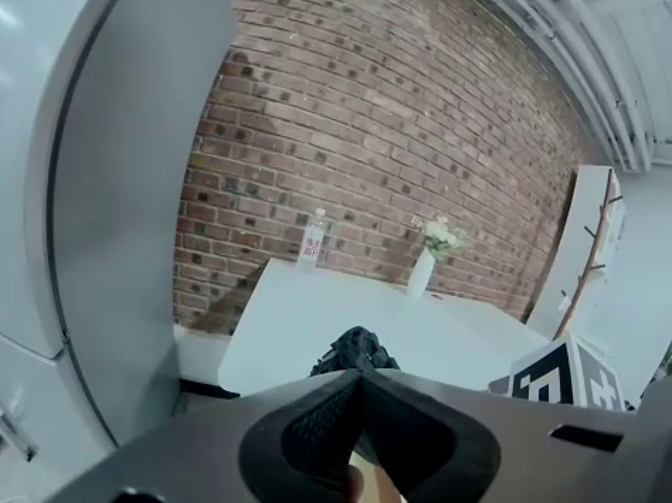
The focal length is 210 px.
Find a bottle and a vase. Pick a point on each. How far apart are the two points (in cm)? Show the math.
Bottle: pixel (312, 244), depth ≈ 67.6 cm
Vase: pixel (426, 264), depth ≈ 77.7 cm
Difference across the image ≈ 40.5 cm
Depth difference = 77.7 - 67.6 = 10.1 cm
Distance = sqrt(difference across the image^2 + depth difference^2) = sqrt(40.5^2 + 10.1^2) = 41.7 cm
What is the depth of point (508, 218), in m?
1.031
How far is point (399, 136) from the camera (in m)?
0.748
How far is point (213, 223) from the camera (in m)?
0.665
